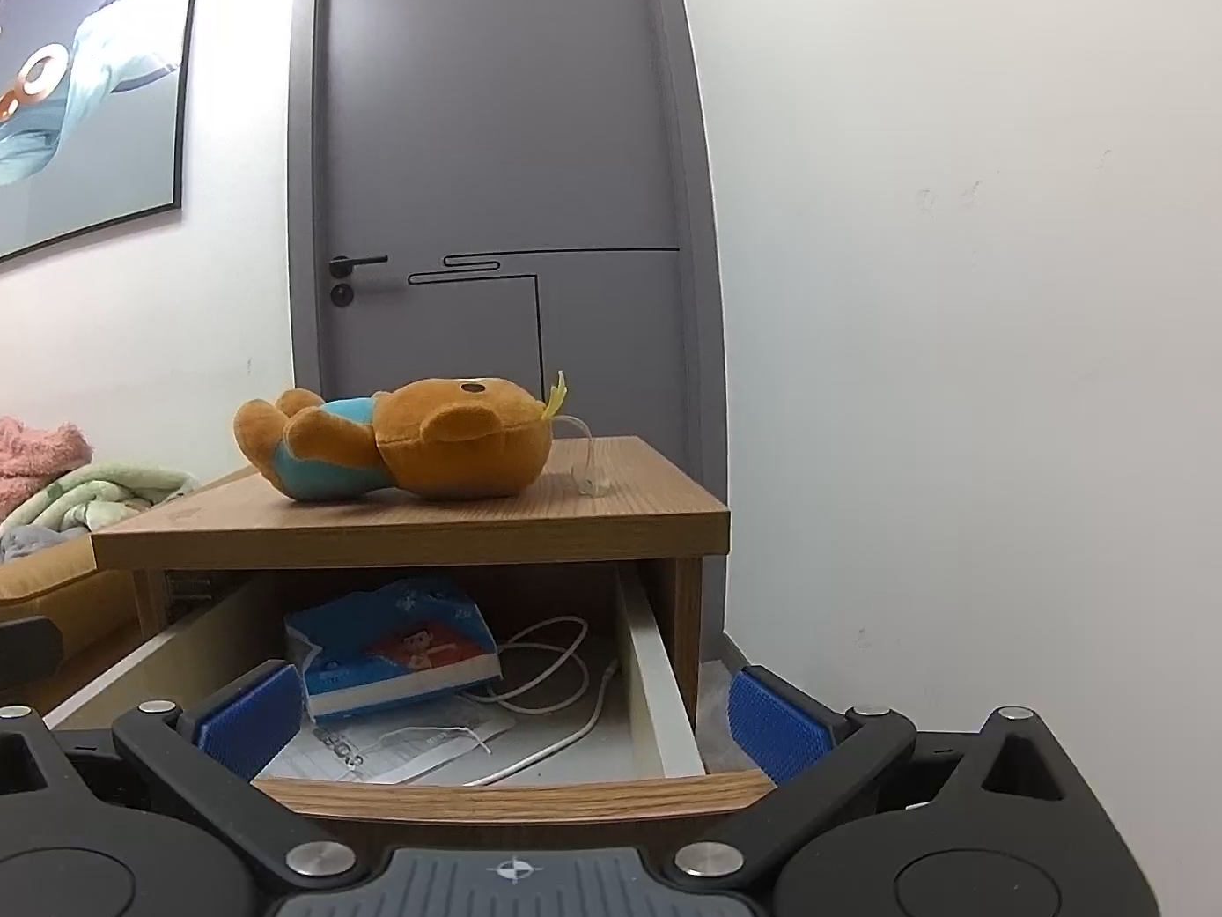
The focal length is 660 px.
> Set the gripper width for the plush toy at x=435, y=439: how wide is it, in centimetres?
5.8 centimetres.
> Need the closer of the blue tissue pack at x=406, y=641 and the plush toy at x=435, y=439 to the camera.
The plush toy.
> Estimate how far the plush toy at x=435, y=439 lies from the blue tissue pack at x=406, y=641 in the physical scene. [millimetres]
143 millimetres.
